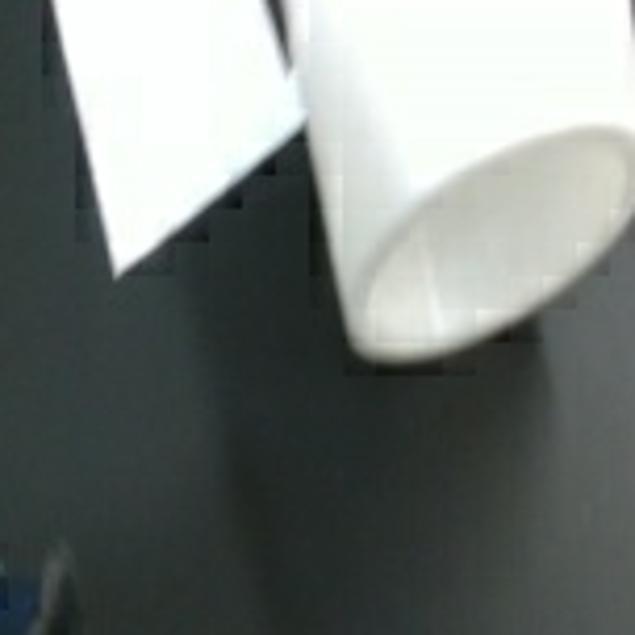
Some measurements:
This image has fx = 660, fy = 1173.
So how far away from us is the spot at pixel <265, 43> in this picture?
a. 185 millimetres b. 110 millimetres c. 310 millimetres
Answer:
a.
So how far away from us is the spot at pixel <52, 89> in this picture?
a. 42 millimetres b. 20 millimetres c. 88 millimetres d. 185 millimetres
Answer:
d.
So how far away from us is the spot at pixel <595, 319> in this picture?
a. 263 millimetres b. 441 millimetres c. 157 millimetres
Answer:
c.
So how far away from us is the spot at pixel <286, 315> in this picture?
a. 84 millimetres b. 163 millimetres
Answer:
b.
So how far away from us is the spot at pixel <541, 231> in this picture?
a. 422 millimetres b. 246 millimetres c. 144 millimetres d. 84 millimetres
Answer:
c.
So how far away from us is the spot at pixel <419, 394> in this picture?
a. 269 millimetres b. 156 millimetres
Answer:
b.
